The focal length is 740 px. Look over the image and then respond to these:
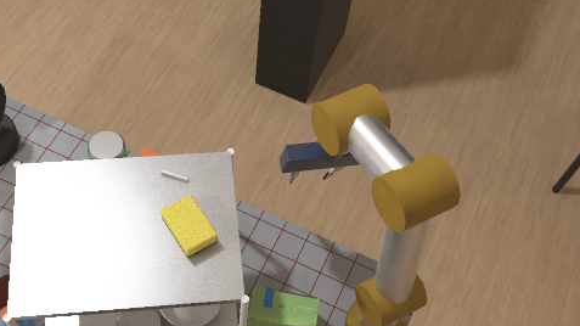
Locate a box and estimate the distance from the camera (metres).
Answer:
(282,314), 1.330 metres

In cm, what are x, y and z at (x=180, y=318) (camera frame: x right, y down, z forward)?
(-20.4, 28.9, 136.7)

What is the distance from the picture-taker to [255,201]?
254.9 cm

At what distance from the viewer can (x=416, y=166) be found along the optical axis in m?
1.032

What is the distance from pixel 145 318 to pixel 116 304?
0.241 metres

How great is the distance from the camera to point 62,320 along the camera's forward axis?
1.350 metres

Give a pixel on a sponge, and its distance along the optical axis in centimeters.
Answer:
(189, 226), 114.7 centimeters

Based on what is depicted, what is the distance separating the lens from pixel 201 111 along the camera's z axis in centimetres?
272.7

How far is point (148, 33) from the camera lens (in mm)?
2899

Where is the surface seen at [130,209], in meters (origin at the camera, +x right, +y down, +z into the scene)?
(-0.257, 0.075, 1.186)

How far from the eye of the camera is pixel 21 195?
1182 millimetres

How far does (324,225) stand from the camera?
2.522 metres

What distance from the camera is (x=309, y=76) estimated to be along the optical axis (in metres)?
2.640

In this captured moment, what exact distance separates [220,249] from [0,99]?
599 millimetres
